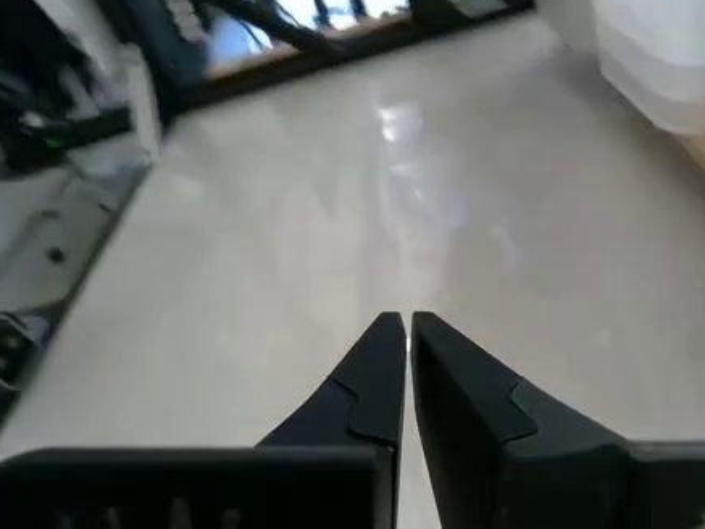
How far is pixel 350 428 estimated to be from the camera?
0.061 m

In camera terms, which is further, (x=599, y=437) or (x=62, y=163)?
(x=62, y=163)

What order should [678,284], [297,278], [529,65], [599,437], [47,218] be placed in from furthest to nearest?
[47,218]
[529,65]
[297,278]
[678,284]
[599,437]

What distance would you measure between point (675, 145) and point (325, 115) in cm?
34.2

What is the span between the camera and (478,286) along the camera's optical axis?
321mm

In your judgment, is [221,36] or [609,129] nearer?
[609,129]

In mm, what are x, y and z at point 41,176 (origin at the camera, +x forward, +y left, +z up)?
(733, 432, 122)

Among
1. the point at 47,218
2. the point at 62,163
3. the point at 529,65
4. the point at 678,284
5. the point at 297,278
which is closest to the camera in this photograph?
the point at 678,284

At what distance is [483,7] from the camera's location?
0.610 metres

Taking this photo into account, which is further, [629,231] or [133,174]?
[133,174]

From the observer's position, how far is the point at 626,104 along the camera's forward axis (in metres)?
0.404

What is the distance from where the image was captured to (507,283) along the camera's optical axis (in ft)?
1.035

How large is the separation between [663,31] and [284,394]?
305mm

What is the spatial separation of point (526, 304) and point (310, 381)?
13.4 cm

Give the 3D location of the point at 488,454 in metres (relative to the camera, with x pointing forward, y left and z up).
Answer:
(0.063, -0.016, -0.023)

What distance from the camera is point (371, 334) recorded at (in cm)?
9.3

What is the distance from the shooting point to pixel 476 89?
50.0 cm

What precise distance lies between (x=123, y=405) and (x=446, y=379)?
0.326 metres

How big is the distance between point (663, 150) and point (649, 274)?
118 millimetres

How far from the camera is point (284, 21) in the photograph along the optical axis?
660 mm

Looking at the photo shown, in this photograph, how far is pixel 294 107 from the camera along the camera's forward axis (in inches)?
24.06

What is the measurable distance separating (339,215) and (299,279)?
0.070 m

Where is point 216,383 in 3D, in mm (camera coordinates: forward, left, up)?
(336, 86, -75)
